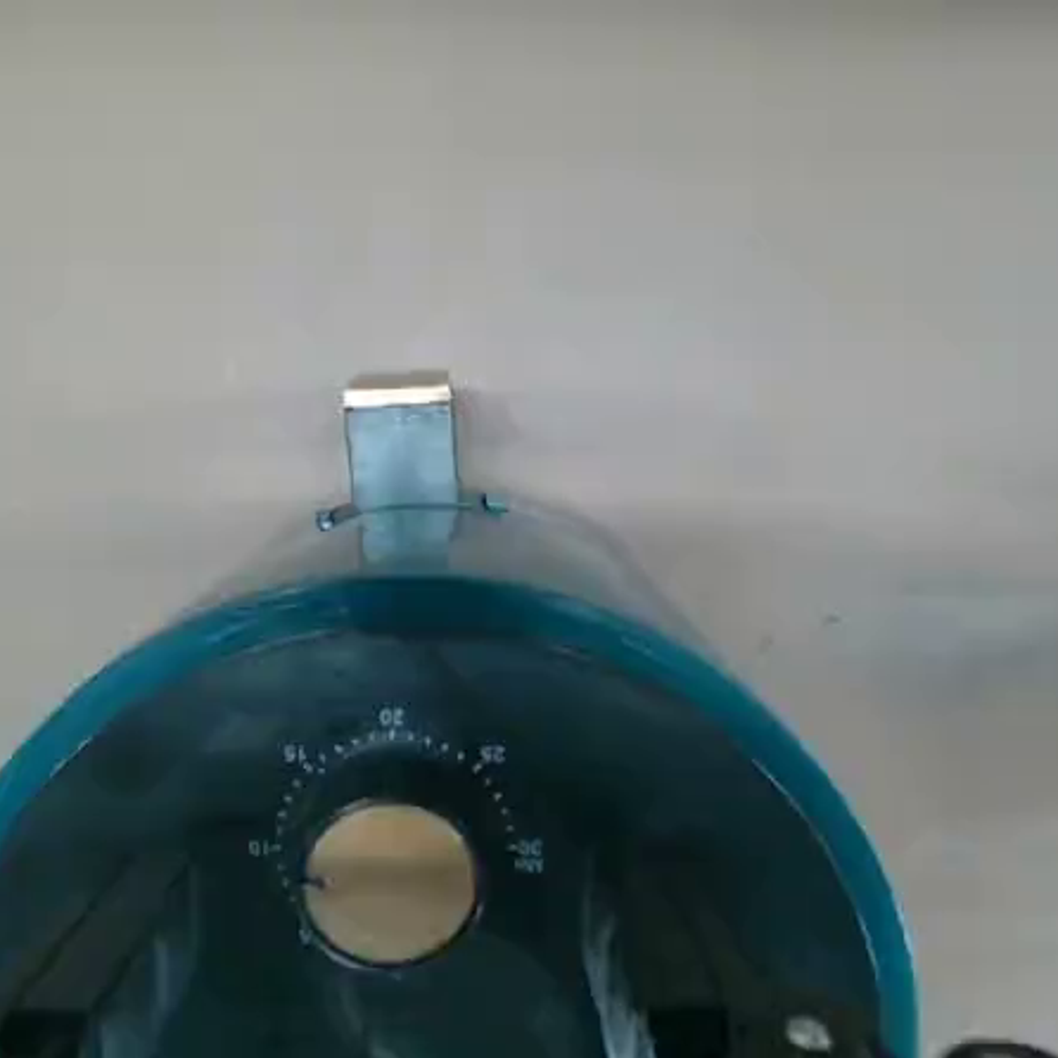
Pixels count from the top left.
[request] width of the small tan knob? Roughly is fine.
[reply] 30 mm
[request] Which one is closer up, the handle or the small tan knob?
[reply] the small tan knob
